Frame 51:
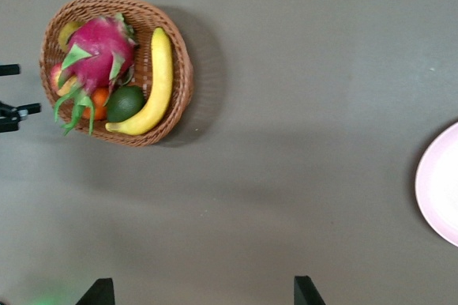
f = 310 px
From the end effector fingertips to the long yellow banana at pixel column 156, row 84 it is 43 centimeters.
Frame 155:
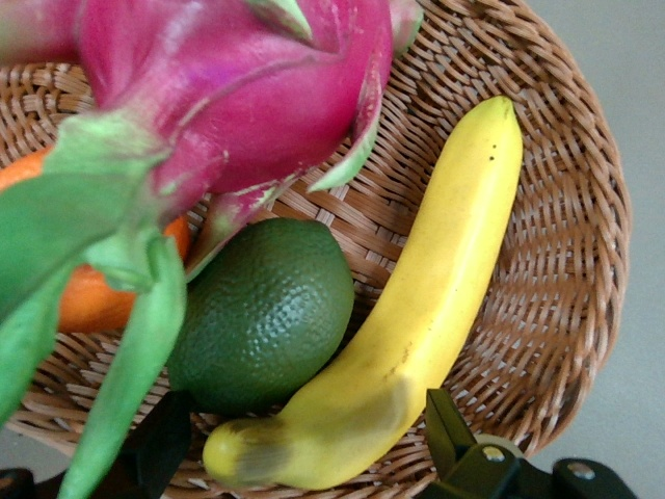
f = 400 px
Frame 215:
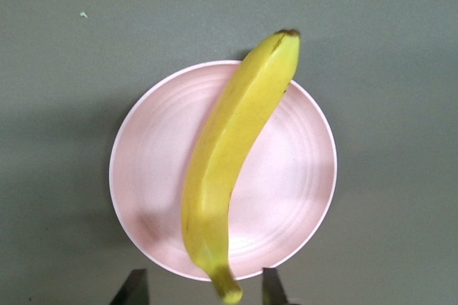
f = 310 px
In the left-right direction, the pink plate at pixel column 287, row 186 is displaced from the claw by 7 centimeters right.
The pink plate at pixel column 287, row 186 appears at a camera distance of 29 centimeters.
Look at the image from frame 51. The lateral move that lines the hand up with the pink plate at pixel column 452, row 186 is 33 centimeters right.
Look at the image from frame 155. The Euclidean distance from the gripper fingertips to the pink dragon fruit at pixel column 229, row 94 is 12 centimeters.
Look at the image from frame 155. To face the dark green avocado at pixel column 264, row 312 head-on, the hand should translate 1 centimeter left and 4 centimeters up.
